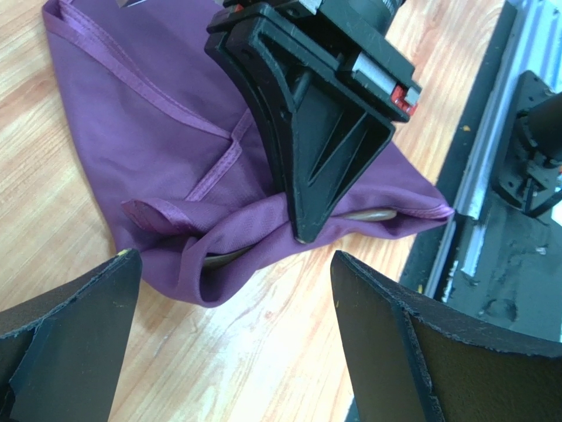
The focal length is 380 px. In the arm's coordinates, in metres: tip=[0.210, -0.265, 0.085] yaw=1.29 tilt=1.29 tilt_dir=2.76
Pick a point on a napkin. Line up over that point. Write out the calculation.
Napkin: pixel (148, 132)
Spot straight below the gripper: (203, 287)
Error right in the image ≈ -0.035 m
Error up in the image ≈ 0.100 m
Image right, in the arm's axes = (cos(yaw), sin(yaw)) = (cos(1.29), sin(1.29)) = (0.277, 0.961)
Image up, in the arm's axes = (-sin(yaw), cos(yaw)) = (-0.961, 0.277)
Move = error right * image right + error up * image up = -0.035 * (0.277, 0.961) + 0.100 * (-0.961, 0.277) = (-0.106, -0.006) m
Goal = tip + move = (0.210, -0.265) + (-0.106, -0.006) = (0.104, -0.271) m
Distance to move = sqrt((-0.106)^2 + (-0.006)^2) = 0.106 m
Lined up before moving (within 0.02 m)? 0.106 >= 0.02, so no
